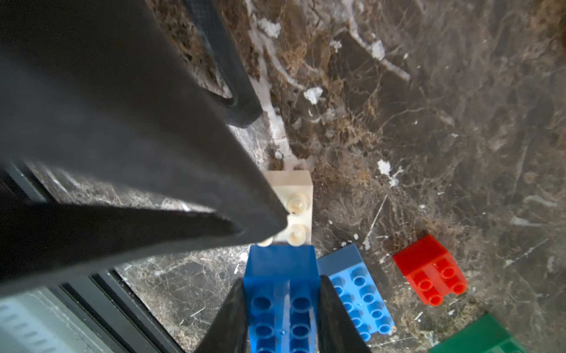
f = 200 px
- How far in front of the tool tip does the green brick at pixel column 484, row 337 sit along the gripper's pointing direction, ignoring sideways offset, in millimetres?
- 30 millimetres forward.
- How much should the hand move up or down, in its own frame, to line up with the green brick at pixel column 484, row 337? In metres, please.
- It's 0.099 metres down in the gripper's frame.
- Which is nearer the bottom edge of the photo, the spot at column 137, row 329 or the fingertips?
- The spot at column 137, row 329 is closer to the bottom edge than the fingertips.
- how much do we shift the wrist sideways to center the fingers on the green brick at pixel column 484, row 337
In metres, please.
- Maybe 0.168 metres to the right.
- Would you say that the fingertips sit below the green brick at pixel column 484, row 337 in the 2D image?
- No.
